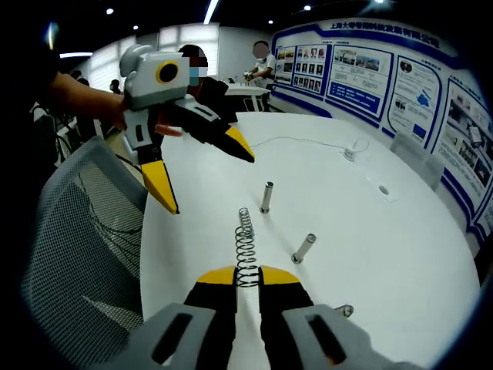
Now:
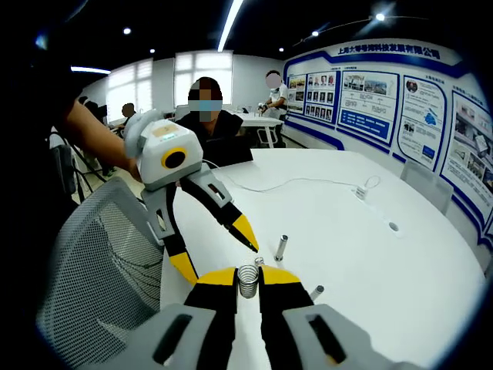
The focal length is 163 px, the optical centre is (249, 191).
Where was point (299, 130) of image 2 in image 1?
[286, 100]
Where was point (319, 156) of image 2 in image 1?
[305, 120]
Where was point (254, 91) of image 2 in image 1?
[241, 62]
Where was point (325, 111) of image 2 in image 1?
[314, 82]
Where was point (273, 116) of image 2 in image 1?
[260, 86]
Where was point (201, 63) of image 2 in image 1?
[186, 36]
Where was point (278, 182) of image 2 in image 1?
[263, 140]
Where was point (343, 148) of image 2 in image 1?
[331, 117]
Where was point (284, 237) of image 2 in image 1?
[269, 183]
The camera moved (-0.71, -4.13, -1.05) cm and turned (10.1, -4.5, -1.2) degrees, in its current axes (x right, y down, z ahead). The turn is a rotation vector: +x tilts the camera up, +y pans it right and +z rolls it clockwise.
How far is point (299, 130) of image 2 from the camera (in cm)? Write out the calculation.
Same point in image 1: (286, 100)
Lens distortion: too large to triangulate
Depth by eye ≈ 385.0 cm
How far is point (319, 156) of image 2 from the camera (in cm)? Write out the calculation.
Same point in image 1: (305, 120)
Lens distortion: too large to triangulate
Depth by eye ≈ 80.7 cm
